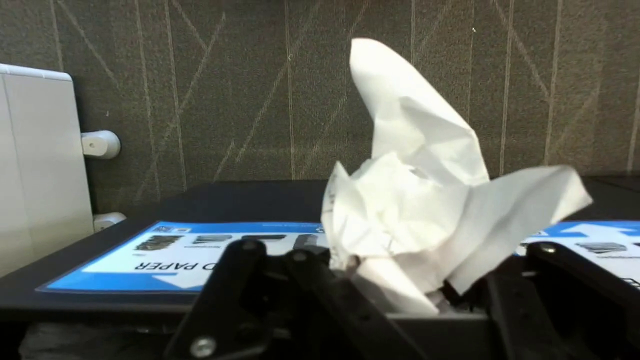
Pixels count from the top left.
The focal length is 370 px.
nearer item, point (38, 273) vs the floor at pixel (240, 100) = point (38, 273)
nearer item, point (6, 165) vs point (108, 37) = point (6, 165)
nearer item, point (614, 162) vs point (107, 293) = point (107, 293)
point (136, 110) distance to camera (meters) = 0.970
